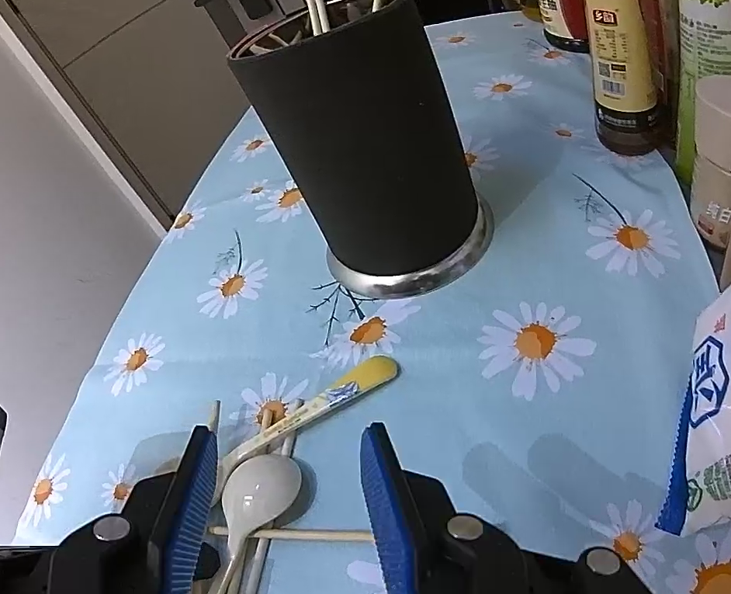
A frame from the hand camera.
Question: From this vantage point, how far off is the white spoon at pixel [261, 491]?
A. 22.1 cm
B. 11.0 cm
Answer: A.

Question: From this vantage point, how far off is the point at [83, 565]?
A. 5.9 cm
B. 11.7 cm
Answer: A.

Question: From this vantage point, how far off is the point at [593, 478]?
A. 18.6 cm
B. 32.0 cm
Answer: A.

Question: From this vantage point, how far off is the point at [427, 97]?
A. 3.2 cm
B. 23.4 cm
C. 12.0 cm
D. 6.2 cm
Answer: B.

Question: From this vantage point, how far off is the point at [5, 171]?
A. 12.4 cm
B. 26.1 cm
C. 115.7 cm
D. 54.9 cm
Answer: C.

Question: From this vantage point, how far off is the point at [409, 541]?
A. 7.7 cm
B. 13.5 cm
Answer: A.

